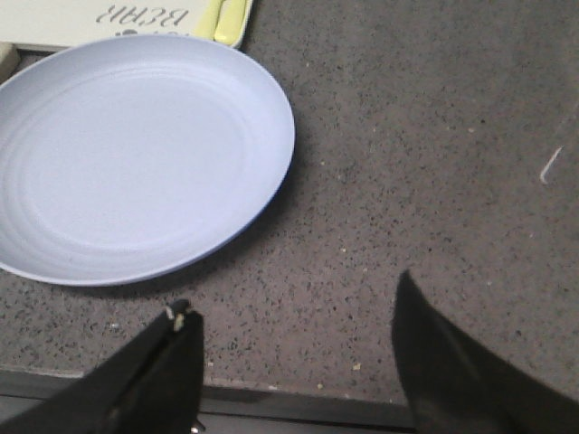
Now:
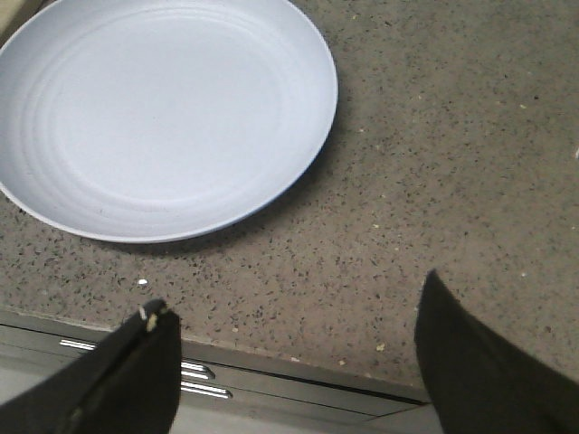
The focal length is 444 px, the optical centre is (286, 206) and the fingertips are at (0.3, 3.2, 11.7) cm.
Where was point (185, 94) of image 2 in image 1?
[152, 144]
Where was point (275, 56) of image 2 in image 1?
[236, 104]
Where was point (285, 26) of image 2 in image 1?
[243, 76]
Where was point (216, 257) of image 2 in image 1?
[188, 294]
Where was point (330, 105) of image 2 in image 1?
[289, 142]
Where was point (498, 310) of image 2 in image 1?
[469, 319]
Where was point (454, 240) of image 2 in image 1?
[419, 256]
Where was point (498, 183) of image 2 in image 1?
[456, 201]
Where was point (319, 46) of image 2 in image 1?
[275, 91]
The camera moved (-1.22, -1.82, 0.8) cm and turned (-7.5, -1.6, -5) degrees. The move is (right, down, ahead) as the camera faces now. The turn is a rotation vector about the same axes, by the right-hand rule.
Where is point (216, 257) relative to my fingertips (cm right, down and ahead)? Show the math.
Match in image 1: (188, 294)
Lens distortion: small
With the camera's turn undone = (188, 294) rotated by (7.5, 1.6, 5) degrees = (198, 226)
Disparity in y = 226 - 257 = -31 px
Pixels from centre = 226 - 206 = 20 px
Depth = (focal length × move down - pixels from centre × move ahead) / disparity = (444 × (-1.82) - 20 × 0.8) / (-31) = (-808.08 - 16) / (-31) = -824.08 / (-31) = 26.6 cm
Right of the camera = (x - centre x) × depth / focal length = (216 - 286) × 26.6 / 444 = -4.2 cm
Down from the camera = (y - centre y) × depth / focal length = (257 - 206) × 26.6 / 444 = 3.1 cm
From the fingertips = (right, down, depth) - fingertips = (-4.2, 3.1, 26.6) - (0.3, 3.2, 11.7) = (-4.5, -0.1, 14.9) cm
Between the fingers? no
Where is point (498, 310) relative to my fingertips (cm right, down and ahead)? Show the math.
Match in image 1: (469, 319)
Lens distortion: small
With the camera's turn undone = (469, 319) rotated by (7.5, 1.6, 5) degrees = (471, 275)
Disparity in y = 275 - 310 = -35 px
Pixels from centre = 275 - 206 = 69 px
Depth = (focal length × move down - pixels from centre × move ahead) / disparity = (444 × (-1.82) - 69 × 0.8) / (-35) = (-808.08 - 55.2) / (-35) = -863.28 / (-35) = 24.7 cm
Right of the camera = (x - centre x) × depth / focal length = (498 - 286) × 24.7 / 444 = 11.8 cm
Down from the camera = (y - centre y) × depth / focal length = (310 - 206) × 24.7 / 444 = 5.8 cm
From the fingertips = (right, down, depth) - fingertips = (11.8, 5.8, 24.7) - (0.3, 3.2, 11.7) = (11.5, 2.6, 13.0) cm
Between the fingers? no
